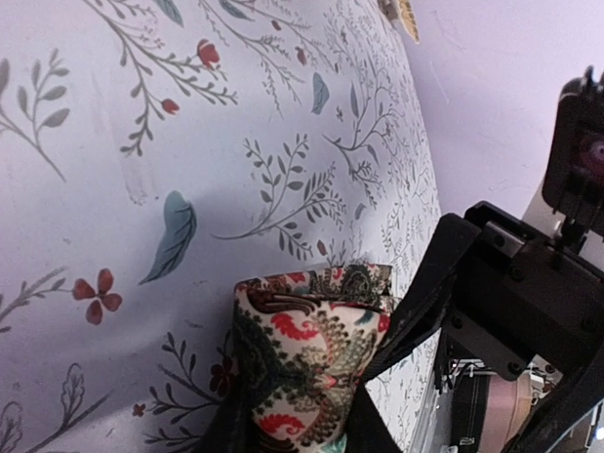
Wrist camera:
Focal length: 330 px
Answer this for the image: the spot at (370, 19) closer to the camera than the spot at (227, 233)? no
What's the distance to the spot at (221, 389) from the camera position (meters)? approx. 0.096 m
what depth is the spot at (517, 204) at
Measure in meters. approx. 0.580 m
